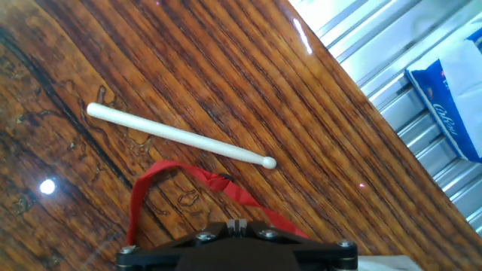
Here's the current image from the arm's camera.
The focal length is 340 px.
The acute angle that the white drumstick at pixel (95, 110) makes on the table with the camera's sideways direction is 18 degrees.
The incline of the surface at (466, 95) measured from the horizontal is 3 degrees.
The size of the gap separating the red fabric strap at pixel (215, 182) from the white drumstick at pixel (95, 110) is 0.8 in.
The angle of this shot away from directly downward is 9 degrees.
